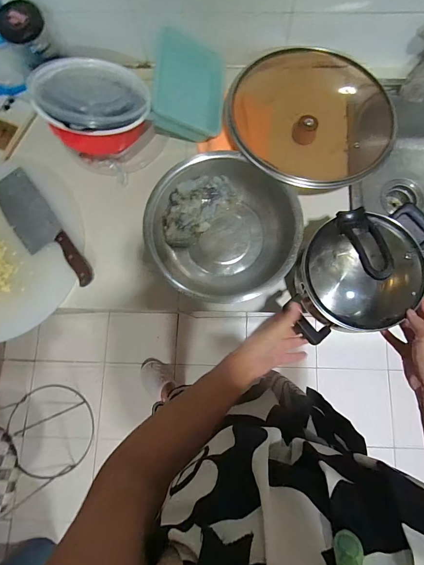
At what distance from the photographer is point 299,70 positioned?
641 mm

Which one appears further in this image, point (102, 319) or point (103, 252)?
point (102, 319)

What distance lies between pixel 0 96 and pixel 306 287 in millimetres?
759

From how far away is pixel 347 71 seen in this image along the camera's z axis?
2.076ft

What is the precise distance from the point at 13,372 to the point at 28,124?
102.9 cm

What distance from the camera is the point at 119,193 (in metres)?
0.644

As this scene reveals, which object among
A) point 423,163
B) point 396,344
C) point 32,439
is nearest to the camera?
point 396,344

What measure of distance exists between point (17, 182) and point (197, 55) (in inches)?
17.67

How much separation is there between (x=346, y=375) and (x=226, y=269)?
324 mm

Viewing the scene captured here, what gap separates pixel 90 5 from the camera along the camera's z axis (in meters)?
0.580

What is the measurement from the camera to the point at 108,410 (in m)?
1.299

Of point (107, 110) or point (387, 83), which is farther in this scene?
point (387, 83)

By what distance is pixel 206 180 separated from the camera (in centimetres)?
59.4

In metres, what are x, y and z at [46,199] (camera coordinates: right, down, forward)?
(-0.328, -0.167, 0.634)

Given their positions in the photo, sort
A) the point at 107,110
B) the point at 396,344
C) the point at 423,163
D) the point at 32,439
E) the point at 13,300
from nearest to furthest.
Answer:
the point at 396,344 → the point at 107,110 → the point at 13,300 → the point at 423,163 → the point at 32,439

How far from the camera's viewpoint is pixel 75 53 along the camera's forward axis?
65.3cm

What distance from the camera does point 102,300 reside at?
2.060 ft

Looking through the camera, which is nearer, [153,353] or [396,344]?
[396,344]

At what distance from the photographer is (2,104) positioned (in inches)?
27.33

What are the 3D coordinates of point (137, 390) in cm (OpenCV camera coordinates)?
(-29.6, 43.3, 128.9)

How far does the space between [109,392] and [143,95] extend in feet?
3.702

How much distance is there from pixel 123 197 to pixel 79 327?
88.4 centimetres

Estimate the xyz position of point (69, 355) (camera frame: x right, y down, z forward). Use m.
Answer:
(-0.593, 0.305, 1.355)
